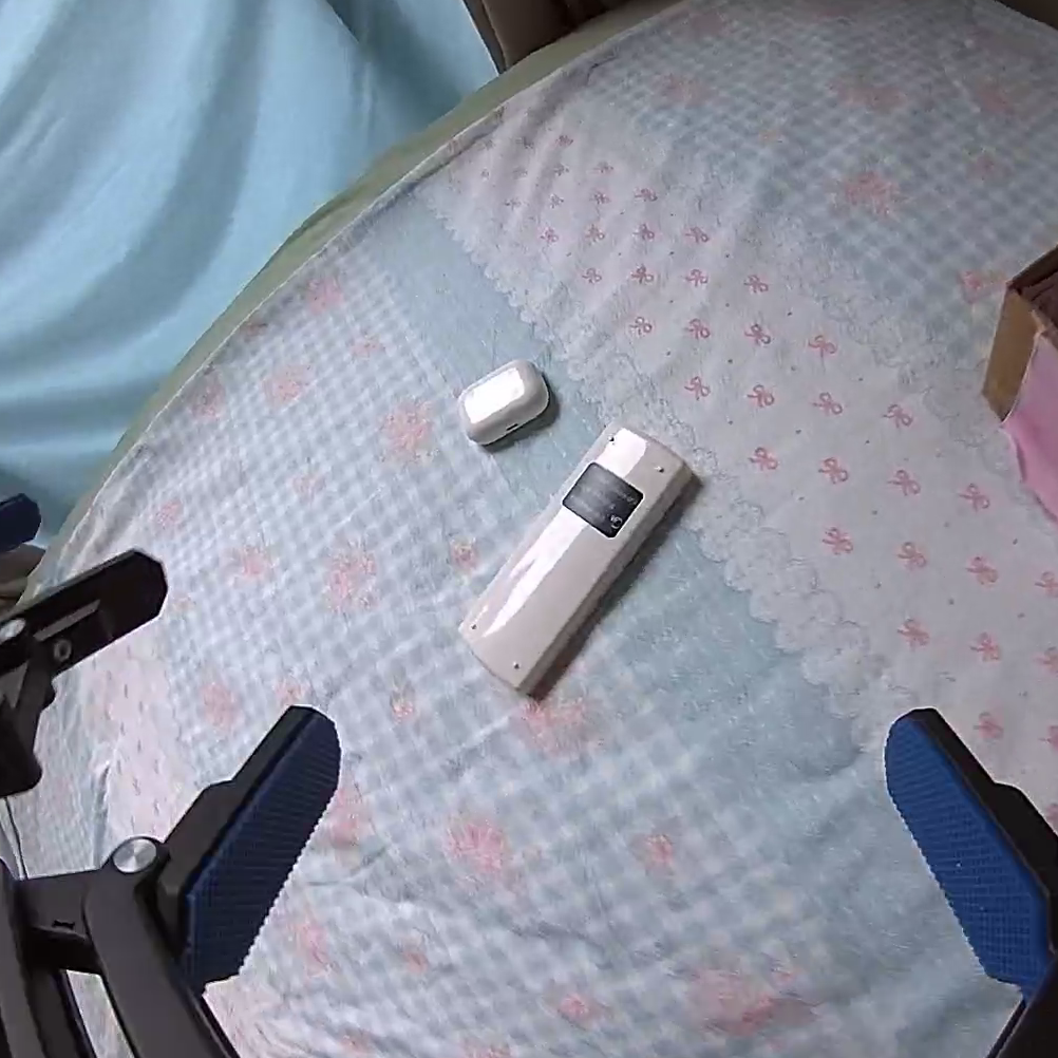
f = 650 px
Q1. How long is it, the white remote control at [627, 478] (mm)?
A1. 154

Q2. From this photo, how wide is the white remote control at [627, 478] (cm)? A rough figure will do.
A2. 6

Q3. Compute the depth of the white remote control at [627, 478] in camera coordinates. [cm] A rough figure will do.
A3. 35

